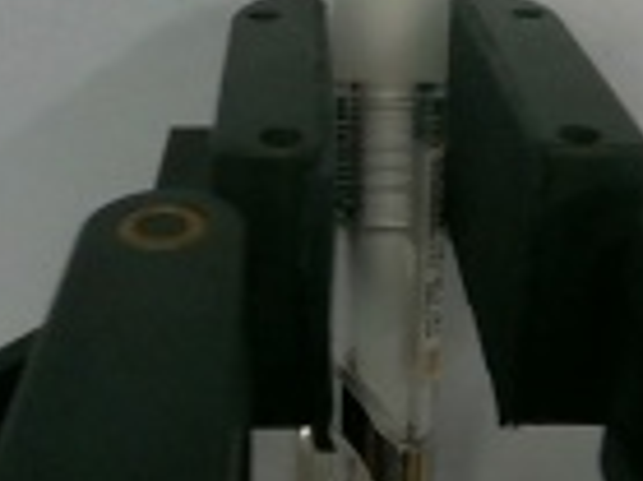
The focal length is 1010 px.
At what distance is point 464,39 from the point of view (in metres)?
0.090

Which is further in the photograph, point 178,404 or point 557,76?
point 557,76

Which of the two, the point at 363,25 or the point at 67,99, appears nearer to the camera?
the point at 363,25

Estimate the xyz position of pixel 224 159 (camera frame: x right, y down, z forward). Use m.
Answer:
(-0.007, -0.006, 0.077)

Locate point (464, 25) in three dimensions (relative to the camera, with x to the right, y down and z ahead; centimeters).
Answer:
(1.3, -2.0, 9.1)

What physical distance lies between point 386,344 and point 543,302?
23 millimetres

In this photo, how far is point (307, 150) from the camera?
7.7 cm

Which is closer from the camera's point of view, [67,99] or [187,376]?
[187,376]

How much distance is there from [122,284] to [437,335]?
41 mm

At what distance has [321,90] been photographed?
8.5 cm

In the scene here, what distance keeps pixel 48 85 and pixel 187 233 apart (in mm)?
49

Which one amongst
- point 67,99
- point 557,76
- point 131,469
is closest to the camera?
point 131,469

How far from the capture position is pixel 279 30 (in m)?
0.093

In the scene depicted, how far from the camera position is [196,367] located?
0.202ft

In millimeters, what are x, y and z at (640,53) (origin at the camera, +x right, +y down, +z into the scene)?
(35, -20, 108)

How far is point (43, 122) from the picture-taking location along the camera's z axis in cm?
11.5

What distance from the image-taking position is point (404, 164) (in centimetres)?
9.4

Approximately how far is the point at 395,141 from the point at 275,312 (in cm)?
2.2

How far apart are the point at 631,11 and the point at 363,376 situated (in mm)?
48

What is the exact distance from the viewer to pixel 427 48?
0.306ft

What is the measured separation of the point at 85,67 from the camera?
11.3 centimetres

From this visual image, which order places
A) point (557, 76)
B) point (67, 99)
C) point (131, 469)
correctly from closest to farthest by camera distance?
point (131, 469) < point (557, 76) < point (67, 99)

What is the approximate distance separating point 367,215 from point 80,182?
0.128ft
